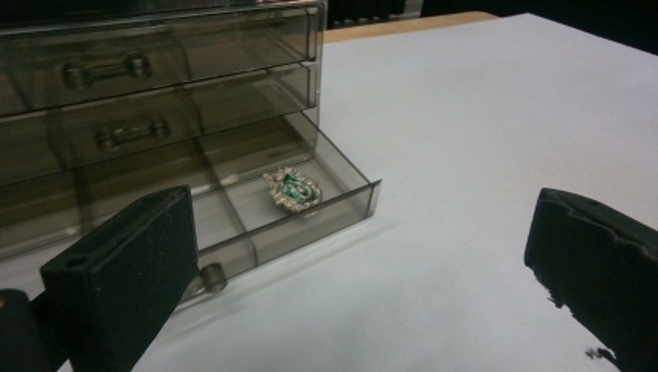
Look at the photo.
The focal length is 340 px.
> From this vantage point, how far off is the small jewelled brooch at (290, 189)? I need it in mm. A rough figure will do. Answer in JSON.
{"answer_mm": 212}
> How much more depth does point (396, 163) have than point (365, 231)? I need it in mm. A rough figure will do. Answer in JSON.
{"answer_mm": 52}
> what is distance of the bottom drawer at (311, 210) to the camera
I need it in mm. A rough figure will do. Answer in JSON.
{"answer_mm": 176}
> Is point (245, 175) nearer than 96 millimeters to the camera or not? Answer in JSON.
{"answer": false}
